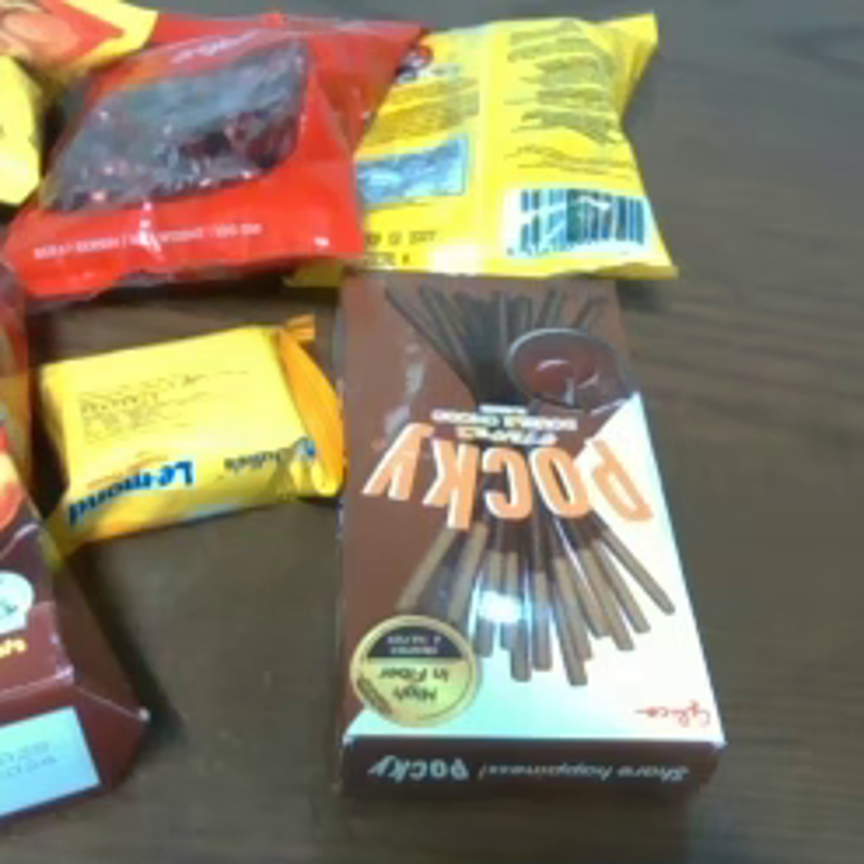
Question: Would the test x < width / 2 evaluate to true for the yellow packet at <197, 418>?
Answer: yes

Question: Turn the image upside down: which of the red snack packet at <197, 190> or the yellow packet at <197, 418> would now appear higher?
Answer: the yellow packet

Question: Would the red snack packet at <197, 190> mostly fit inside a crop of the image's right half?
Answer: no

